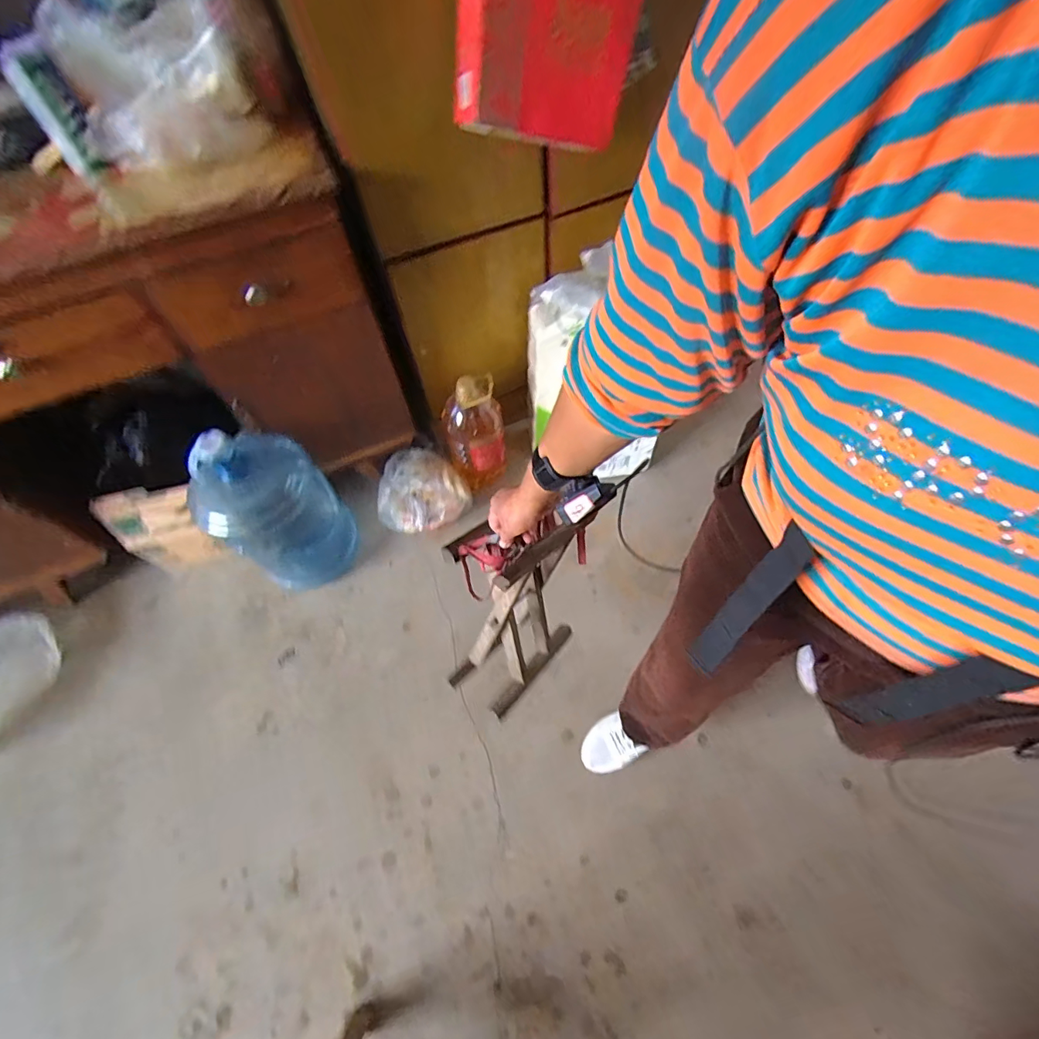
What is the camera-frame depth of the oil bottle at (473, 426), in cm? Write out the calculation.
Edges: (461, 376), (488, 486)
True span across the line of sight ≈ 29.4 cm
Span in pixels = √((488 − 461)² + (486 − 376)²) = 113 px
Focal length ≈ 490 px
Depth = focal length × true span ÷ span in pixels = 490 × 29.4 ÷ 113 = 127.5 cm
